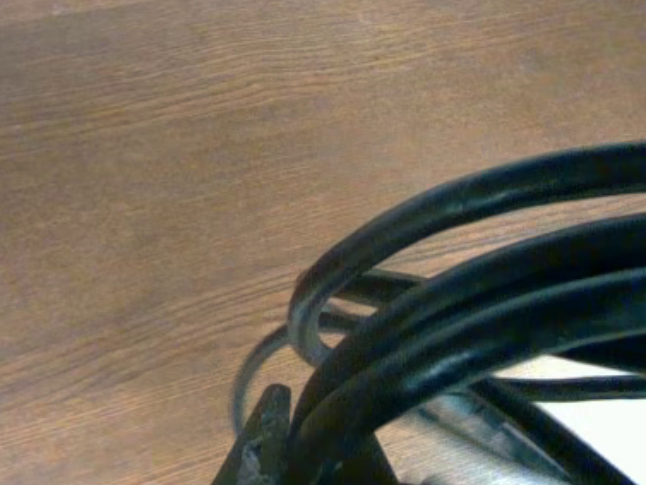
How far is the point at (79, 168) located from the point at (125, 31)?
A) 11.4 centimeters
B) 42.9 centimeters
C) 5.9 centimeters
D) 22.2 centimeters
A) 11.4 centimeters
I'd like the distance from the camera to the point at (79, 168).
A) 64.5 centimeters
B) 38.6 centimeters
C) 13.8 centimeters
D) 23.1 centimeters
B) 38.6 centimeters
Along the viewing direction, how far away is the point at (352, 131)?
A) 69.6 centimeters
B) 25.9 centimeters
C) 42.5 centimeters
D) 114.0 centimeters
C) 42.5 centimeters
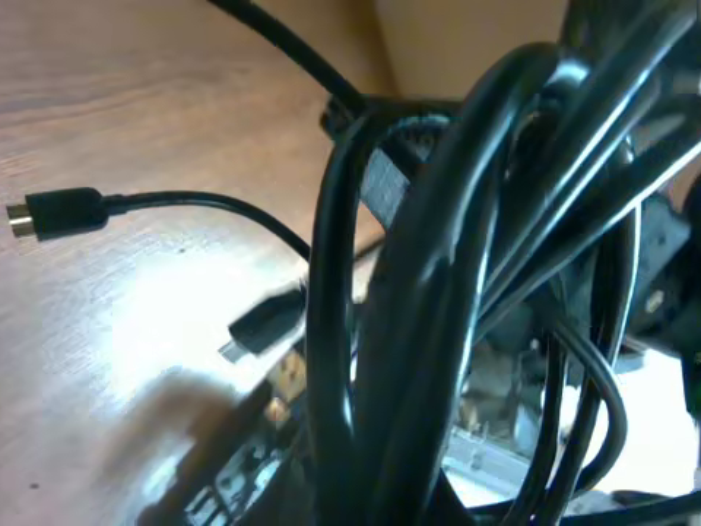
How far is the point at (105, 474) located from the point at (263, 53)?
A) 46.0 centimeters
B) 17.9 centimeters
C) 28.7 centimeters
A) 46.0 centimeters
I'd like the distance from the camera to the point at (180, 500).
A) 29.9 centimeters
B) 42.9 centimeters
B) 42.9 centimeters
Along the viewing direction, how far away is the point at (263, 53)?
A) 12.5 centimeters
B) 56.1 centimeters
C) 119.0 centimeters
D) 26.4 centimeters
B) 56.1 centimeters
